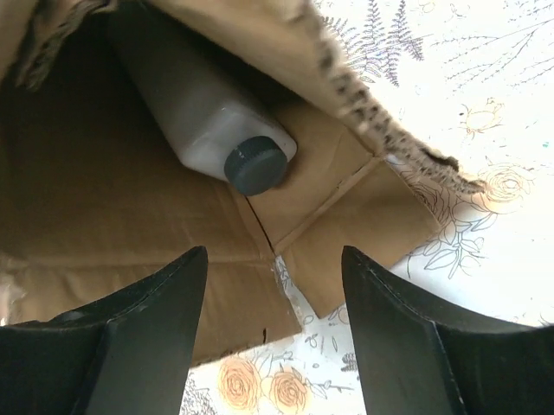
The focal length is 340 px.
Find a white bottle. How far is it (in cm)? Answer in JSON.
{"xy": [218, 130], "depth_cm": 18.2}
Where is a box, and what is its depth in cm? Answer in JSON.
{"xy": [100, 205], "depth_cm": 16.2}
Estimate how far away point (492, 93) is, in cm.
17.4
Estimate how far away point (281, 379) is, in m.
0.218
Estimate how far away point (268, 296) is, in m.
0.207
